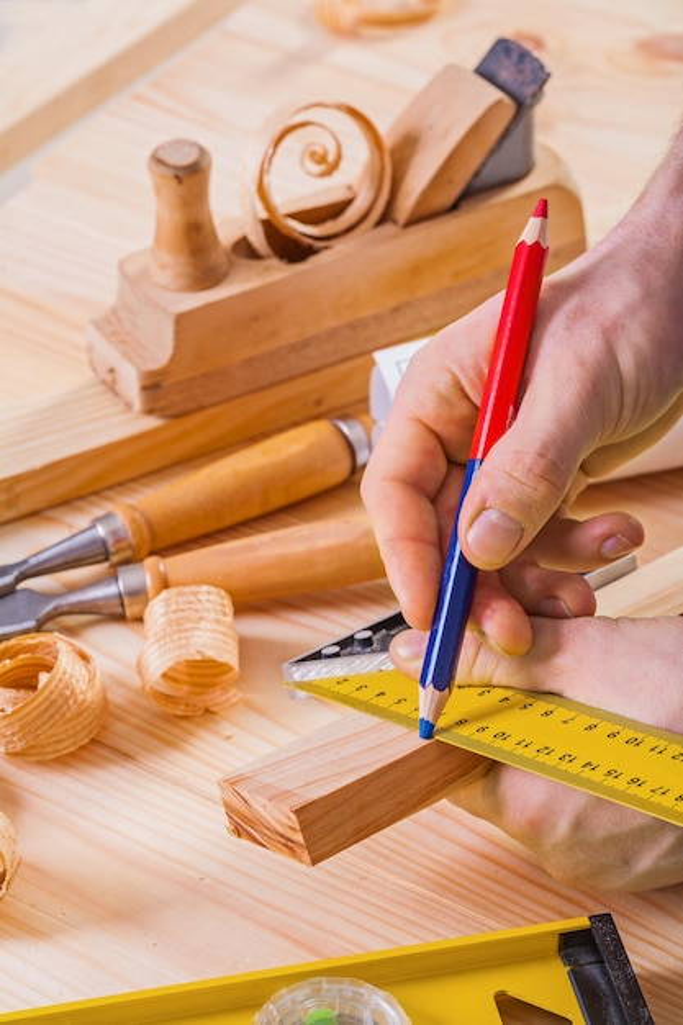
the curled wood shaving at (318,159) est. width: 65 millimetres
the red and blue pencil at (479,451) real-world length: 165 millimetres
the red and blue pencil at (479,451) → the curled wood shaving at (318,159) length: 248 millimetres
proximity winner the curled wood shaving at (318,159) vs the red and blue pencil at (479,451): the red and blue pencil
